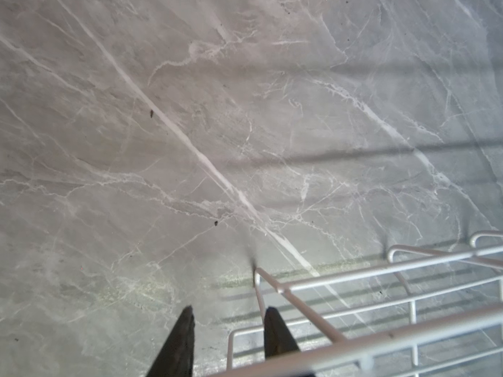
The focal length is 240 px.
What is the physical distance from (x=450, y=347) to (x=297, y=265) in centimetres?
16.2

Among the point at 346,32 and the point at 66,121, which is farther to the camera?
the point at 346,32

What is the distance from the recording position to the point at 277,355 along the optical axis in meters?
0.073

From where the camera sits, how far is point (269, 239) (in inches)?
7.23

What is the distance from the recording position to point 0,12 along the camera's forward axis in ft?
0.439

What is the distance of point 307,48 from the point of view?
0.186 m

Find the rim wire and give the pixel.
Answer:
(451, 323)

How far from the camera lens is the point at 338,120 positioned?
194mm

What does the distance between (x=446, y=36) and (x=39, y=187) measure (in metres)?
0.331

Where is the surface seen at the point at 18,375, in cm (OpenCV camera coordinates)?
(-15.1, 11.4, 14.4)

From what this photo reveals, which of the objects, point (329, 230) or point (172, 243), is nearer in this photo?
point (172, 243)

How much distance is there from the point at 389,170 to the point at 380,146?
0.064 feet

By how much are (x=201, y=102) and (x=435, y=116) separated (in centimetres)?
19.5

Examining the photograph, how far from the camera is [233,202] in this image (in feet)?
0.577

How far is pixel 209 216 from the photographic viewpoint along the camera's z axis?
0.563ft

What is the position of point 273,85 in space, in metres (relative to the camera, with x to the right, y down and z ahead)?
(0.016, -0.072, 0.180)

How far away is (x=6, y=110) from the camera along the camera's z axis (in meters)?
0.137

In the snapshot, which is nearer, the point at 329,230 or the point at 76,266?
the point at 76,266
